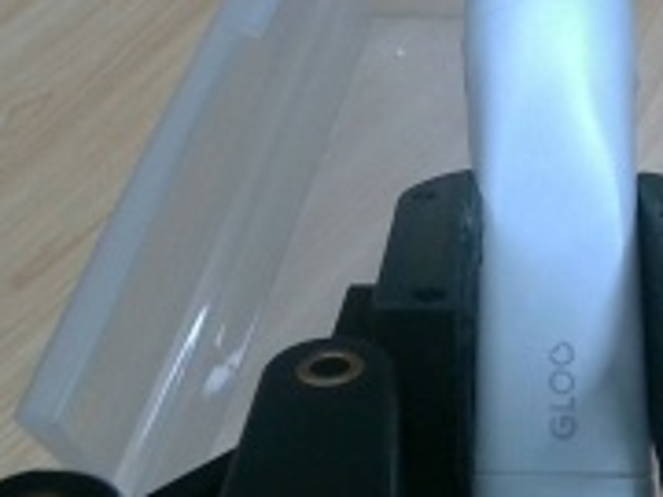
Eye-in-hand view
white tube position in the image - 554,196
